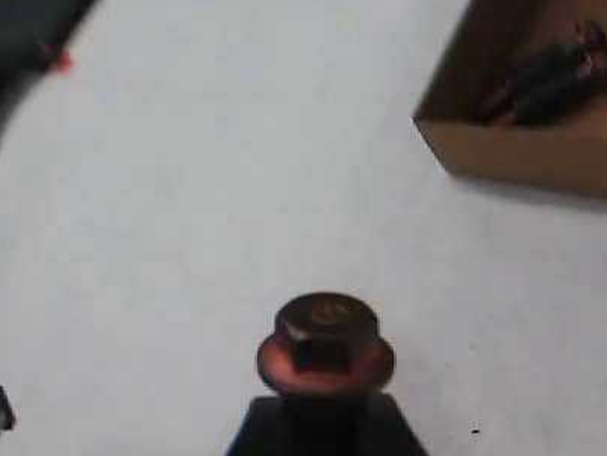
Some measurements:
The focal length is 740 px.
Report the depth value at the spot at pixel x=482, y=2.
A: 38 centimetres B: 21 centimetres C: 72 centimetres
A: 38 centimetres
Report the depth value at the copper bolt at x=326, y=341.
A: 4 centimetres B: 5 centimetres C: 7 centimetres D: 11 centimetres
D: 11 centimetres
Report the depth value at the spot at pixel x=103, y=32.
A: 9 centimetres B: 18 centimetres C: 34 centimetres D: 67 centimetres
D: 67 centimetres
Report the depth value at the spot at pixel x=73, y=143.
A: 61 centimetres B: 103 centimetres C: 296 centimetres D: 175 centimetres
A: 61 centimetres
